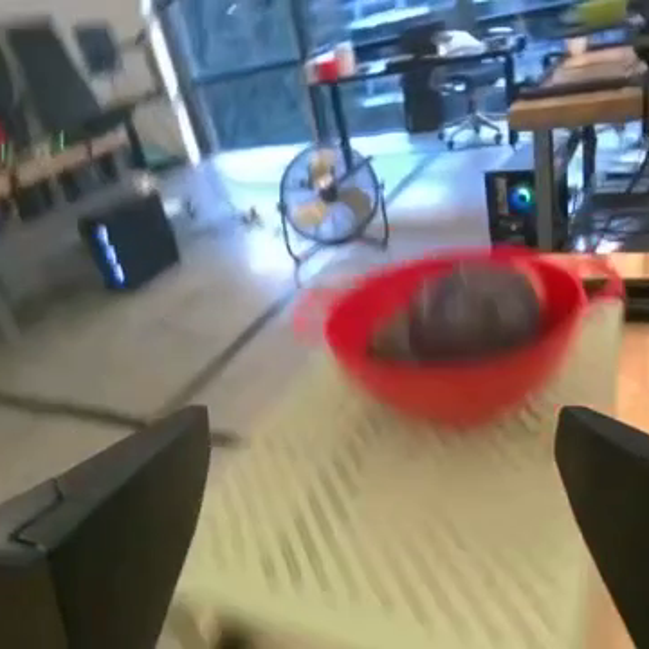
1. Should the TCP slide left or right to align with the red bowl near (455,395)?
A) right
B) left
A)
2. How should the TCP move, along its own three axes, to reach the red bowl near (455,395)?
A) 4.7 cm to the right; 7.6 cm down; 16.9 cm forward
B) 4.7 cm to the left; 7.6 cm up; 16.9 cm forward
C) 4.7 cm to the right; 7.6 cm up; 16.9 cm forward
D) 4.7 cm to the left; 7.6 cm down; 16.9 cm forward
A)
